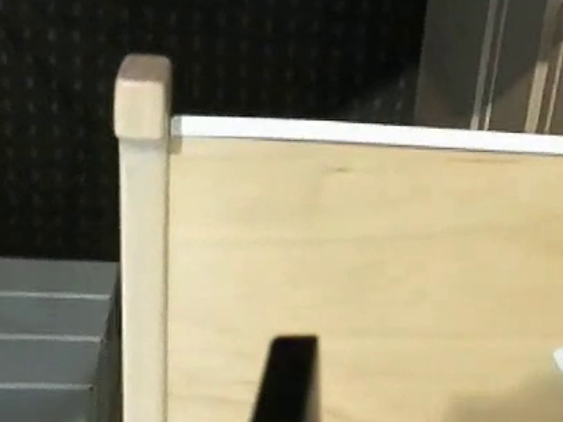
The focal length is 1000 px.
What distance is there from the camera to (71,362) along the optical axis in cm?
84.3

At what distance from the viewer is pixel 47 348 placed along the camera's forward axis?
0.860 m

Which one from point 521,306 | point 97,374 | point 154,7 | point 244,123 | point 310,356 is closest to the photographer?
point 310,356

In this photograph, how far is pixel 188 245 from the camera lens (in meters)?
0.444

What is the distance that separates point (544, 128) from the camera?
2.008 ft

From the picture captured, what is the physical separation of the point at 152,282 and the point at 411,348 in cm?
12.3

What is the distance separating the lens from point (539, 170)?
1.425ft

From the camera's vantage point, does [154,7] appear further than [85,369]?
Yes

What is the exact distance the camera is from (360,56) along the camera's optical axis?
3.682ft

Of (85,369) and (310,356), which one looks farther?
(85,369)

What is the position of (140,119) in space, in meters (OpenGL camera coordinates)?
(-0.053, 0.035, -0.402)

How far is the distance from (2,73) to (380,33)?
1.341ft

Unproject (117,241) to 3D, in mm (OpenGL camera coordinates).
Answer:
(-192, -38, -1230)

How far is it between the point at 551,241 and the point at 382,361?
3.83 inches

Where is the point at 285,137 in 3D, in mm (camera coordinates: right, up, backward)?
(2, 30, -426)

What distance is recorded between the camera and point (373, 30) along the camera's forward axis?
111.0 cm

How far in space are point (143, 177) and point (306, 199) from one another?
6.8 centimetres

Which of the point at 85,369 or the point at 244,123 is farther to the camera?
the point at 85,369

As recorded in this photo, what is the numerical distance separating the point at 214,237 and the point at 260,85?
0.715 meters

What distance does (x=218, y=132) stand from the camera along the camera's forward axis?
423 millimetres

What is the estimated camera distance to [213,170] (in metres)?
0.430

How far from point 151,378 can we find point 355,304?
10.0 centimetres

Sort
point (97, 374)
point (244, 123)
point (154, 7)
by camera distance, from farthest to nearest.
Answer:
point (154, 7)
point (97, 374)
point (244, 123)
